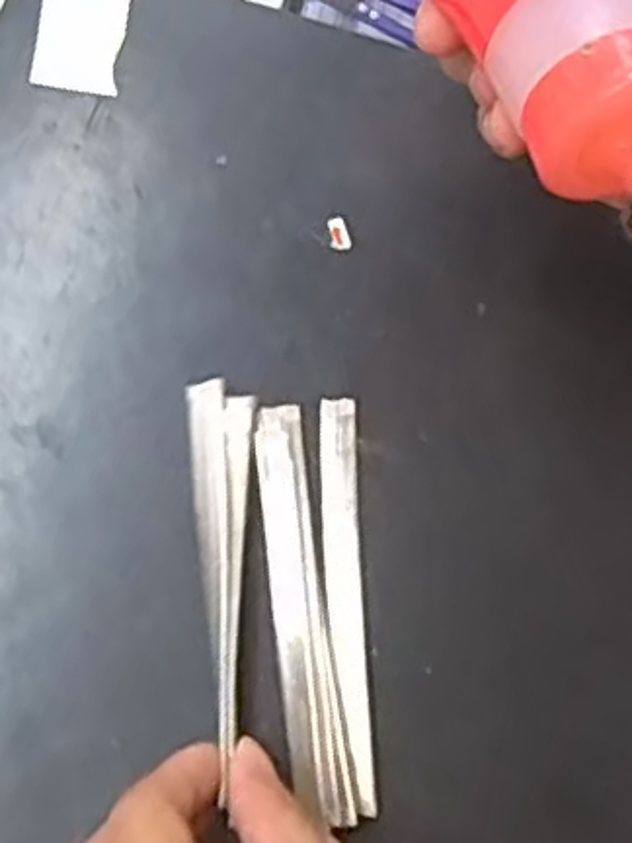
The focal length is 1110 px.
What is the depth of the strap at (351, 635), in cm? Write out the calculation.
Endpoints: (340, 397), (361, 817)
Actual size ≈ 12.8 cm
Size in pixels = √((361 - 340)² + (817 - 397)²) = 421 px
Depth = focal length · actual size / size in pixels = 1110 · 12.8 / 421 = 33.7 cm
